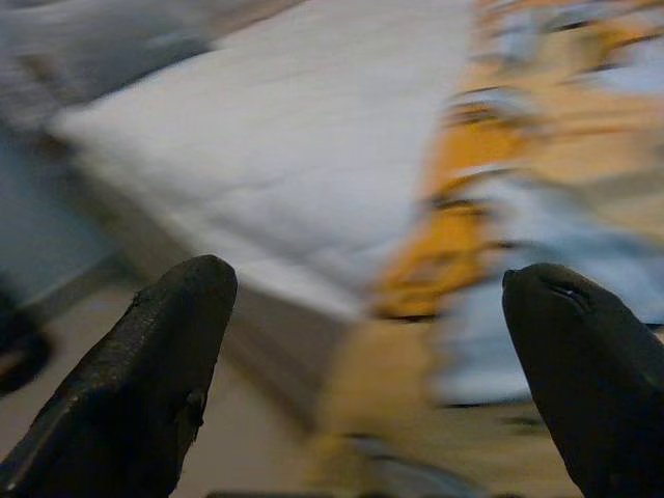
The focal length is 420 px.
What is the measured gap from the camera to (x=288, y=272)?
0.472 meters

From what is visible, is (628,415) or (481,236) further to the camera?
(481,236)

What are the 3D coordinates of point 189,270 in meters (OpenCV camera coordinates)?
(-0.031, 0.004, 0.090)

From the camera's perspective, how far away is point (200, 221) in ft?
1.906

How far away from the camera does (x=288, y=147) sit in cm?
55.5

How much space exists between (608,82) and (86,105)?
104.0 cm

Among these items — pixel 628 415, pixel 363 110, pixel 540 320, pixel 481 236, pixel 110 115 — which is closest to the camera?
pixel 628 415

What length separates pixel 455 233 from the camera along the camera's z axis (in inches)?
11.82

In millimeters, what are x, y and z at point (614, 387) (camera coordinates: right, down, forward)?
(42, 21, 64)

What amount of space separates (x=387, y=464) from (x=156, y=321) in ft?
1.108

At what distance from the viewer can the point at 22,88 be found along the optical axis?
3.186 ft

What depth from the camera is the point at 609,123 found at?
1.115 feet

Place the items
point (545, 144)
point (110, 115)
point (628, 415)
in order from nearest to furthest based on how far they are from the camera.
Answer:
1. point (628, 415)
2. point (545, 144)
3. point (110, 115)

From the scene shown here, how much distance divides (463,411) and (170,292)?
0.799ft

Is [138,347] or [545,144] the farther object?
[545,144]

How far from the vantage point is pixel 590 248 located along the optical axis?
0.828 feet

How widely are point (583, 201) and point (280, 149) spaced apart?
1.260 ft

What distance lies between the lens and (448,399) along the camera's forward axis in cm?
27.5

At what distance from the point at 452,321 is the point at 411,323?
3.1cm

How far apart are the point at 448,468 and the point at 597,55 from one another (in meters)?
0.421

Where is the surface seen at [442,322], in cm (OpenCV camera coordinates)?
(7.0, 4.7, 27.9)

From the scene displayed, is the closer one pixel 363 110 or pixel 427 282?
pixel 427 282

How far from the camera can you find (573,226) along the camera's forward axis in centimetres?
26.0
